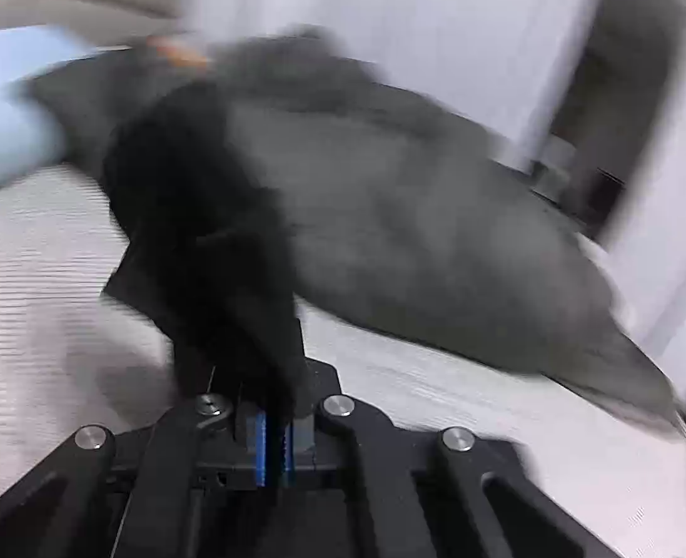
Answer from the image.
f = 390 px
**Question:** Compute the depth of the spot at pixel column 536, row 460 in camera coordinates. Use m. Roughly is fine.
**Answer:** 0.45

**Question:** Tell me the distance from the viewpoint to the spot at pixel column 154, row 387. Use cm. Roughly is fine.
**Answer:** 30

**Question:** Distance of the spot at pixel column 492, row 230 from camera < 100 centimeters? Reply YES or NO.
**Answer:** YES

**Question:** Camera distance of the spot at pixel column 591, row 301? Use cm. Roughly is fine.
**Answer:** 59

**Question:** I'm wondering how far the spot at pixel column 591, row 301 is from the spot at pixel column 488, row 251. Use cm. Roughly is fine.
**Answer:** 26

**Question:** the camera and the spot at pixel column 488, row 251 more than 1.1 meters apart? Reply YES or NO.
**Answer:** NO

